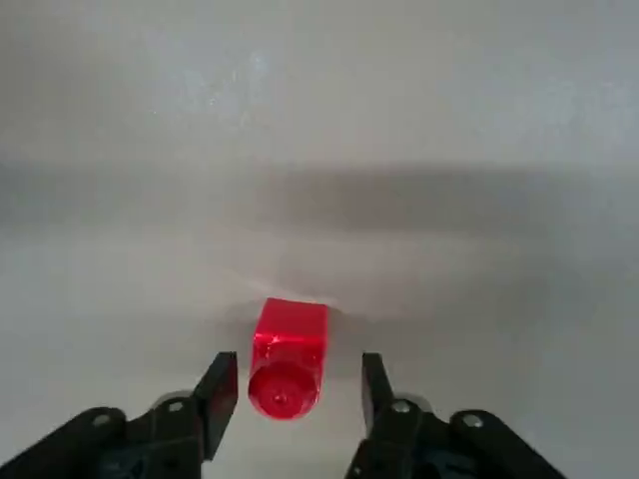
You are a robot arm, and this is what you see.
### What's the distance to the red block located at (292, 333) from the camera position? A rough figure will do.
0.16 m

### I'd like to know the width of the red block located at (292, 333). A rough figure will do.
0.03 m

